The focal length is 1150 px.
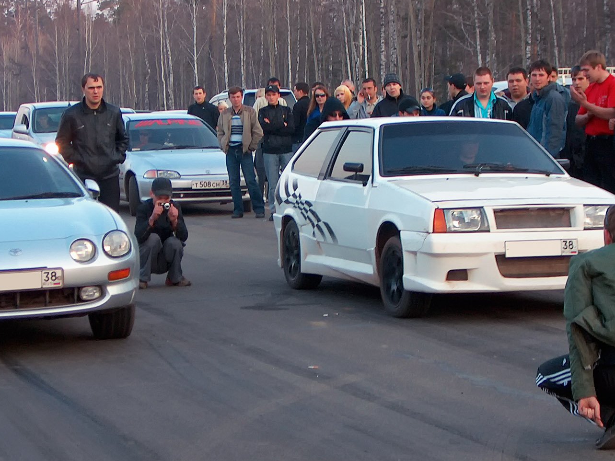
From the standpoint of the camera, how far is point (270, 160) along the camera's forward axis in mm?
17231

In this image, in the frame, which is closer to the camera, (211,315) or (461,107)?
(211,315)

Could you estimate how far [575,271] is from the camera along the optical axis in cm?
495

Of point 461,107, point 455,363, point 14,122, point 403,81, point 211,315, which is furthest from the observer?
point 403,81

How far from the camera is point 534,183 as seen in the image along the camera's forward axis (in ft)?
29.1

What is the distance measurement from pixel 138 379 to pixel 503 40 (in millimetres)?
56067

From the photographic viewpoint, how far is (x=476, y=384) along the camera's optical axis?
21.4 feet

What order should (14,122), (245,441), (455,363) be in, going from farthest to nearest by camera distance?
(14,122) → (455,363) → (245,441)

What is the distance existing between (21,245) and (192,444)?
252 cm

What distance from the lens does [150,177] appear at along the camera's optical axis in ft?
60.5

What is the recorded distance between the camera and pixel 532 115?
1170 cm

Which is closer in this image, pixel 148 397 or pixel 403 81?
pixel 148 397

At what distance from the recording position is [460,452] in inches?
203

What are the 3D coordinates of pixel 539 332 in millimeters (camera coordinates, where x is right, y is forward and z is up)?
(1622, 8029, -712)

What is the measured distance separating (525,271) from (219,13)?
73.3m

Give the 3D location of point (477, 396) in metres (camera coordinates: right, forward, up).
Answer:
(0.92, 6.23, -0.90)

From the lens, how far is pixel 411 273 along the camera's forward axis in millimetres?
8315

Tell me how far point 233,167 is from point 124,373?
1113cm

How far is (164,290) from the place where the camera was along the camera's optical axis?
10.5m

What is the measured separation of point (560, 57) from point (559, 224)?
179 feet

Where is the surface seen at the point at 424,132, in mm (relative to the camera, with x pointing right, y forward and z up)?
(970, 9483, 817)

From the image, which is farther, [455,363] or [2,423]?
[455,363]

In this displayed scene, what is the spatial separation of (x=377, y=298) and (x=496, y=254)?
1.89 m
